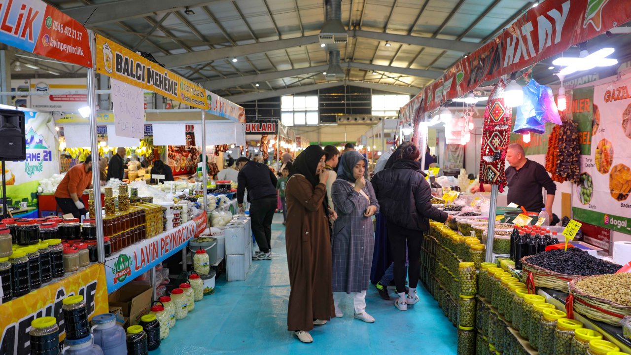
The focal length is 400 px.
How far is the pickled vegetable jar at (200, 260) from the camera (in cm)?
485.5
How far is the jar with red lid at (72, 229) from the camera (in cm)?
302.5
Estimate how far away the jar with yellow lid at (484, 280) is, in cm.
307.8
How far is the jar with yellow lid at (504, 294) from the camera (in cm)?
262.5
